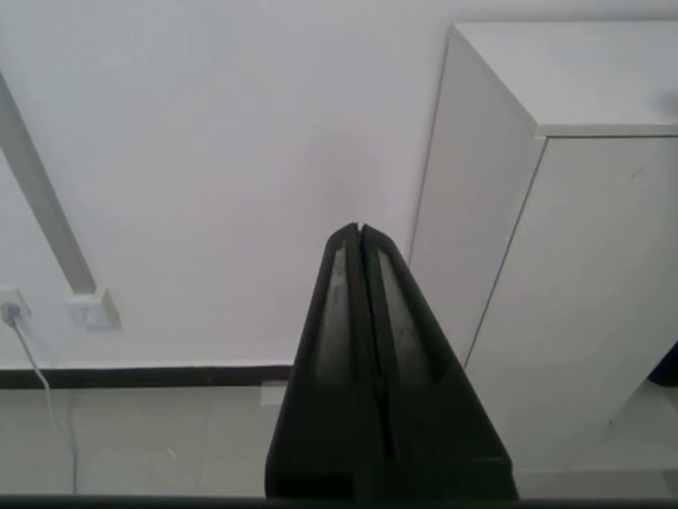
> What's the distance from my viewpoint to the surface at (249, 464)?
899 millimetres
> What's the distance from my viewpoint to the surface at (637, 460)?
807 millimetres
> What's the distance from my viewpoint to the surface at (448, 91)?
554 millimetres
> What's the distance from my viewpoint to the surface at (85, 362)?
941 millimetres
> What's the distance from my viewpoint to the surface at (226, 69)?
568 millimetres
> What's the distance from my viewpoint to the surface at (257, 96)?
593 millimetres
